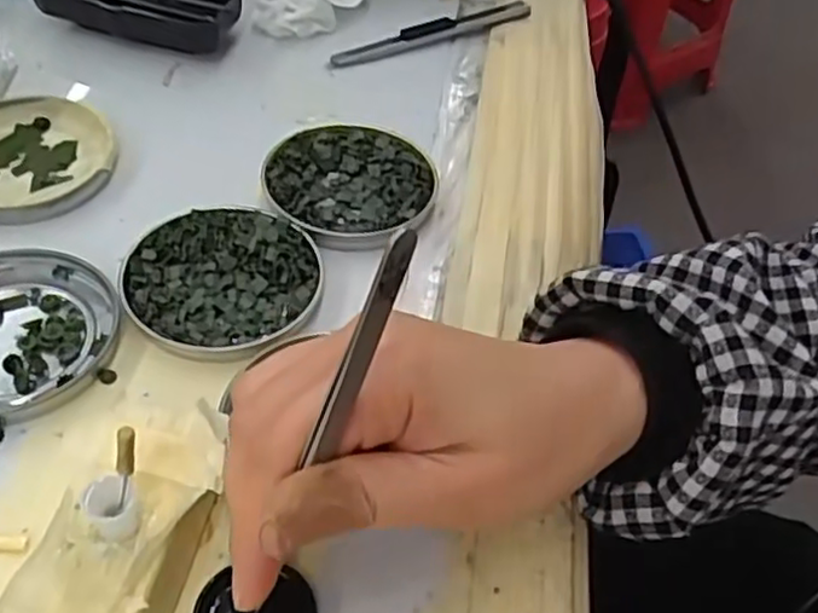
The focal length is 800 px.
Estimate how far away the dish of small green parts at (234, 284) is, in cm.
32.4
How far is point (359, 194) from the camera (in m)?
0.363
